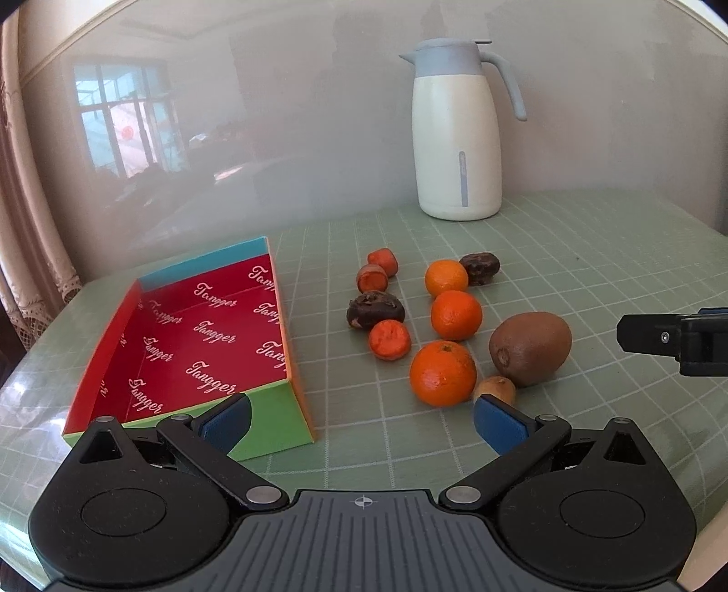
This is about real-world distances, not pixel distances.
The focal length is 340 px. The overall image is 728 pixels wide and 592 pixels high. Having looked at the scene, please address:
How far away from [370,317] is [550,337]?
0.14 meters

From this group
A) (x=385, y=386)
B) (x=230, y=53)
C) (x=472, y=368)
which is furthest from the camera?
(x=230, y=53)

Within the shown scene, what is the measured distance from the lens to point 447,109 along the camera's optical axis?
37.9cm

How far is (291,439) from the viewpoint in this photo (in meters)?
0.20

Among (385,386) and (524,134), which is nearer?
(385,386)

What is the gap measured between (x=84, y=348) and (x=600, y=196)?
87.9 cm

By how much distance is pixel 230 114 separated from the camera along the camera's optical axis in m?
0.46

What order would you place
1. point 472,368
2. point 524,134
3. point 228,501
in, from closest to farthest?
point 228,501 → point 472,368 → point 524,134

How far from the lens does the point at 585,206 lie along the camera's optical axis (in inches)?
18.37

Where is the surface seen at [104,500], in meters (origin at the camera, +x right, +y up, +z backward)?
(-0.053, -0.038, -0.046)

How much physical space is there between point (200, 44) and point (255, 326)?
495mm

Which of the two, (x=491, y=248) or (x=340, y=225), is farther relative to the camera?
(x=340, y=225)

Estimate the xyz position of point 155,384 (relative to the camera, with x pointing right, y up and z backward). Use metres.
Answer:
(-0.190, -0.063, -0.265)

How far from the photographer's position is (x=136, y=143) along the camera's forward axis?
460 mm

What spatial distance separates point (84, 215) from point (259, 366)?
24.04 inches

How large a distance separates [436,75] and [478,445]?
1.413 feet

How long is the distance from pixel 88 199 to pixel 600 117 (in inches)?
41.10

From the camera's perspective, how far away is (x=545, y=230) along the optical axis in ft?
1.33

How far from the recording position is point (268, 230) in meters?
0.58

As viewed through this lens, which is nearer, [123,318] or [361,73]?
[123,318]

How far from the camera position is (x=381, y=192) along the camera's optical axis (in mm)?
553

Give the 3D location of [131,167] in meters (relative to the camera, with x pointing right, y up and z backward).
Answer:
(-0.435, 0.275, -0.483)

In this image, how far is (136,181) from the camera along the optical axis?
0.50 meters
